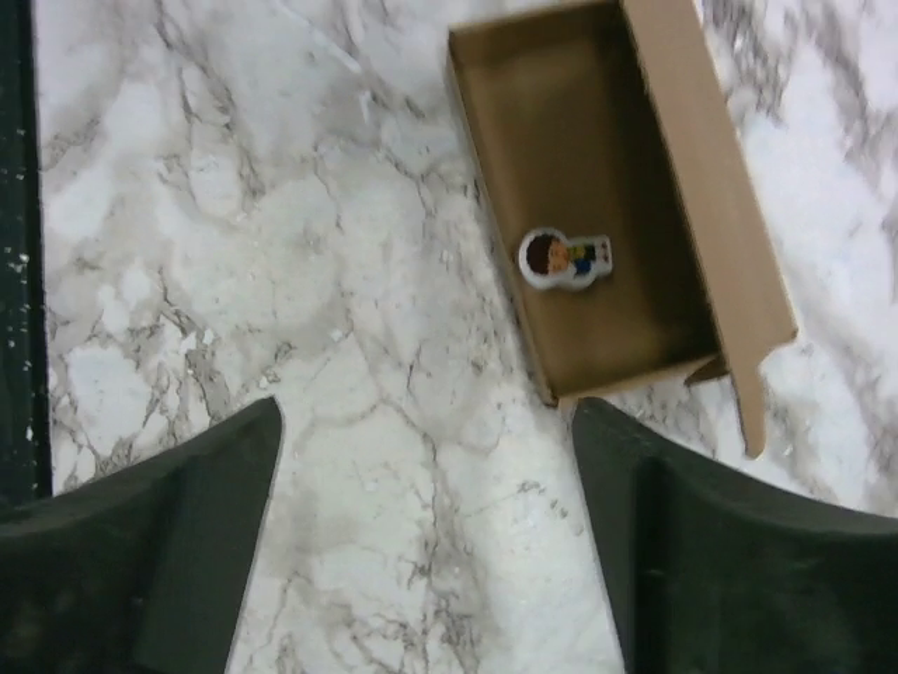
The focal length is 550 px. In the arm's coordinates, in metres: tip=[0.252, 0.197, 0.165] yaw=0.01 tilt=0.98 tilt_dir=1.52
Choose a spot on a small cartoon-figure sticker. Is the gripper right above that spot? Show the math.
Small cartoon-figure sticker: at (553, 260)
Going straight down, the gripper lands at: (411, 400)
Offset right in the image: about 0.074 m
Offset up in the image: about 0.072 m
Image right, in the arm's axes = (cos(yaw), sin(yaw)) = (cos(0.01), sin(0.01)) = (1.000, 0.010)
Image up, in the arm's axes = (-sin(yaw), cos(yaw)) = (-0.010, 1.000)
Move = offset right * image right + offset up * image up = 0.074 * (1.000, 0.010) + 0.072 * (-0.010, 1.000) = (0.073, 0.073) m
Target = tip + move = (0.252, 0.197) + (0.073, 0.073) = (0.325, 0.270) m
Length of the move = sqrt(0.073^2 + 0.073^2) = 0.103 m
Lined up (within 0.02 m)? 0.103 >= 0.02, so no
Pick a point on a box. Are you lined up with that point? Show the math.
Box: at (599, 129)
Going straight down, the gripper lands at: (411, 400)
Offset right in the image: about 0.108 m
Offset up in the image: about 0.151 m
Image right, in the arm's axes = (cos(yaw), sin(yaw)) = (cos(0.01), sin(0.01)) = (1.000, 0.010)
Image up, in the arm's axes = (-sin(yaw), cos(yaw)) = (-0.010, 1.000)
Move = offset right * image right + offset up * image up = 0.108 * (1.000, 0.010) + 0.151 * (-0.010, 1.000) = (0.106, 0.152) m
Target = tip + move = (0.252, 0.197) + (0.106, 0.152) = (0.358, 0.349) m
Length of the move = sqrt(0.106^2 + 0.152^2) = 0.185 m
Lined up (within 0.02 m)? 0.185 >= 0.02, so no
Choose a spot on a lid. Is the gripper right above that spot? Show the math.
Lid: at (734, 252)
Going straight down, the gripper lands at: (411, 400)
Offset right in the image: about 0.127 m
Offset up in the image: about 0.058 m
Image right, in the arm's axes = (cos(yaw), sin(yaw)) = (cos(0.01), sin(0.01)) = (1.000, 0.010)
Image up, in the arm's axes = (-sin(yaw), cos(yaw)) = (-0.010, 1.000)
Move = offset right * image right + offset up * image up = 0.127 * (1.000, 0.010) + 0.058 * (-0.010, 1.000) = (0.126, 0.059) m
Target = tip + move = (0.252, 0.197) + (0.126, 0.059) = (0.378, 0.256) m
Length of the move = sqrt(0.126^2 + 0.059^2) = 0.139 m
Lined up (within 0.02 m)? 0.139 >= 0.02, so no
